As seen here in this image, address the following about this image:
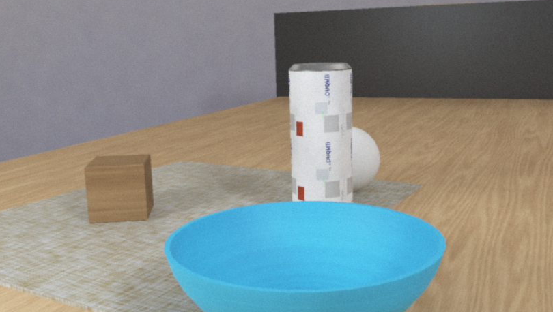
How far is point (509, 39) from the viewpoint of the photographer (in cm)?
145.1

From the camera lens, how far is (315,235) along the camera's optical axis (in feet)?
1.338

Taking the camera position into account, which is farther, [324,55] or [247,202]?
[324,55]

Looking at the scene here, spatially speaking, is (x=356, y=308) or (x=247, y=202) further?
(x=247, y=202)

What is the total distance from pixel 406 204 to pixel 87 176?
29.4 cm

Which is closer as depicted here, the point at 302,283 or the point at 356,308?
the point at 356,308

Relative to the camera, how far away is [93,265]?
17.31 inches

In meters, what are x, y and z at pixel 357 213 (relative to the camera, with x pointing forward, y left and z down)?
(0.402, -0.053, 0.038)

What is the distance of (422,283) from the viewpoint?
0.964ft

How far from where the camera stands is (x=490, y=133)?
98.6 centimetres

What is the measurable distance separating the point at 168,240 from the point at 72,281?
109 millimetres

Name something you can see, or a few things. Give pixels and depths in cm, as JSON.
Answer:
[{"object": "can", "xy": [321, 131], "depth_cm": 50.4}, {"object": "cube", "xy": [119, 188], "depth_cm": 53.9}, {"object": "bowl", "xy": [305, 260], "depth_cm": 39.9}]

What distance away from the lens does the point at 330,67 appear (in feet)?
1.630

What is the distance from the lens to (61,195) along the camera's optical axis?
25.55 inches

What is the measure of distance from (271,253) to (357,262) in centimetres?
5.6

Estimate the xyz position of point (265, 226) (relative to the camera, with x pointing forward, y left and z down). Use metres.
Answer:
(0.407, 0.007, 0.047)

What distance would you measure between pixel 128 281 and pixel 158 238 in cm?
9.0

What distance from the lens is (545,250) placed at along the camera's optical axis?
1.481 ft
